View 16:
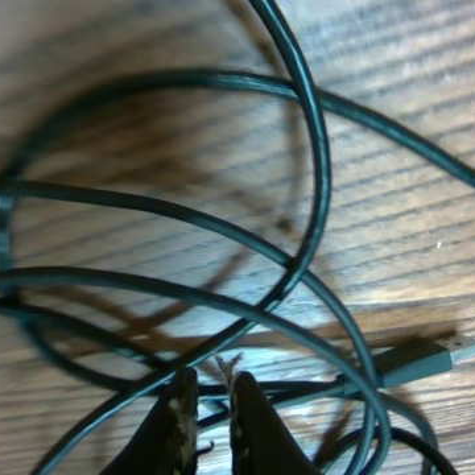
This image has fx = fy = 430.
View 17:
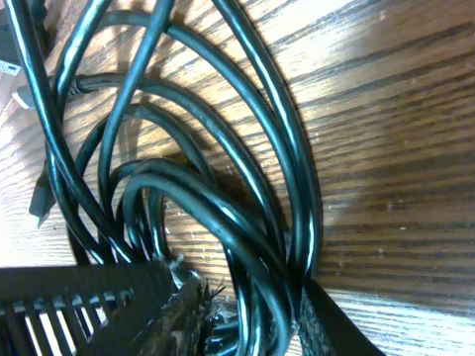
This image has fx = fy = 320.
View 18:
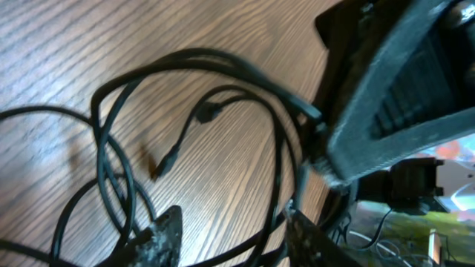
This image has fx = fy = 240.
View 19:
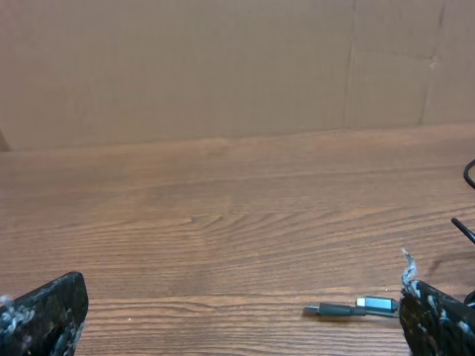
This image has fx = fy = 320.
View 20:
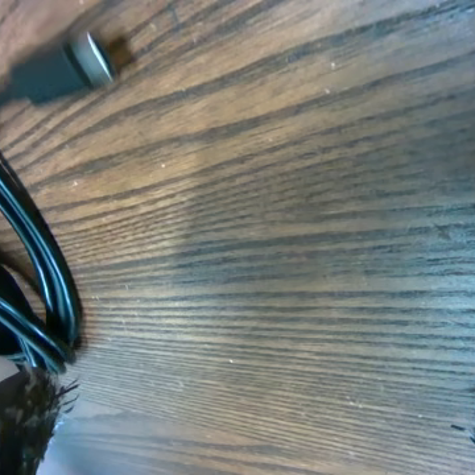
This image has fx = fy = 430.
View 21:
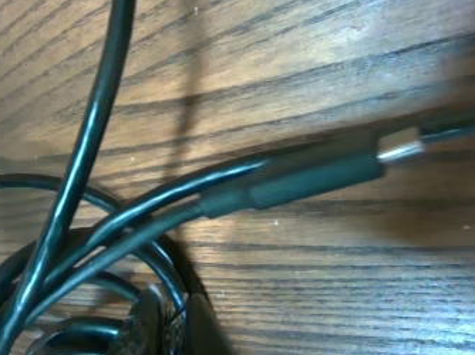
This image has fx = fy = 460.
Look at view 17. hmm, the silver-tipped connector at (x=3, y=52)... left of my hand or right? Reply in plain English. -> From what I can see, left.
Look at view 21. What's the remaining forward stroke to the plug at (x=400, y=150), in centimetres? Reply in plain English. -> 1.2 cm more.
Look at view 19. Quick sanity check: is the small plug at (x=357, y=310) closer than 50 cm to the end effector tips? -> Yes
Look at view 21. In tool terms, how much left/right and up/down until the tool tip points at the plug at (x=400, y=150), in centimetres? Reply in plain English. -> About 4.4 cm to the right and 3.2 cm up.
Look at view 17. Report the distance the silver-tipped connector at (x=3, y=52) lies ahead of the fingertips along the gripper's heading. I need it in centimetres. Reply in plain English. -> That'd be 7.2 cm.
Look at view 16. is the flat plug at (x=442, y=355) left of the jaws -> No
